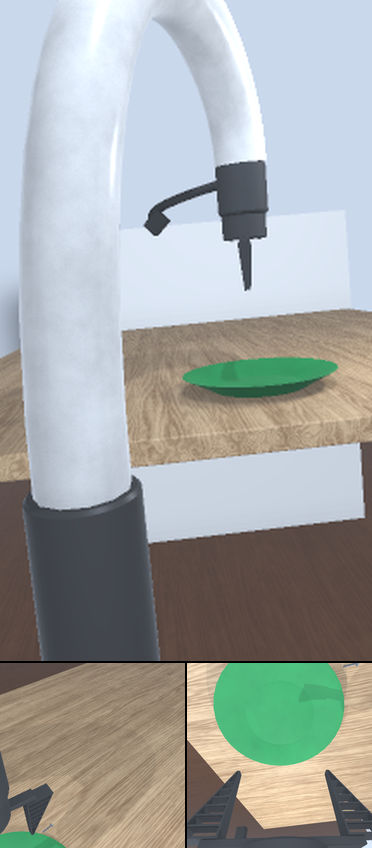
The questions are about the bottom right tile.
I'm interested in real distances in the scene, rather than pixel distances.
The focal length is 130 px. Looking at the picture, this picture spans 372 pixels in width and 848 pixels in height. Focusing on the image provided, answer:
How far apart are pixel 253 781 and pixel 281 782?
0.284 ft

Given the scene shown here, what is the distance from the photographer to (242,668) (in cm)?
19.3

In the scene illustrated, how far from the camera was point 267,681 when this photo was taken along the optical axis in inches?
8.57

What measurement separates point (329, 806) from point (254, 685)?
50.1cm

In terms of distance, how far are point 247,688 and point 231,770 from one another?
0.228 m

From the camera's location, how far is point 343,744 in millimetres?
309

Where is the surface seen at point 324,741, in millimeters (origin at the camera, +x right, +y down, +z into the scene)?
(96, -31, 278)

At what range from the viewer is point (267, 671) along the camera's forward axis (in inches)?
7.97

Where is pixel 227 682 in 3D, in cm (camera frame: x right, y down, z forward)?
(-7.8, -11.0, 20.5)

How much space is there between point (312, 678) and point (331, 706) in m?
0.058

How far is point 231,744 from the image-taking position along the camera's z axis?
278 mm

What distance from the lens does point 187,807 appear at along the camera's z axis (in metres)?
2.211

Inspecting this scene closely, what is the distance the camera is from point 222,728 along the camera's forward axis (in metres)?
0.254

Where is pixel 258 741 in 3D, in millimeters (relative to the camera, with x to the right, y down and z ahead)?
(-46, -30, 296)

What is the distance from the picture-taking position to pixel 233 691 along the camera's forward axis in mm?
220

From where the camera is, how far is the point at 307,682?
21.4cm

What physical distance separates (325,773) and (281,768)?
0.225m
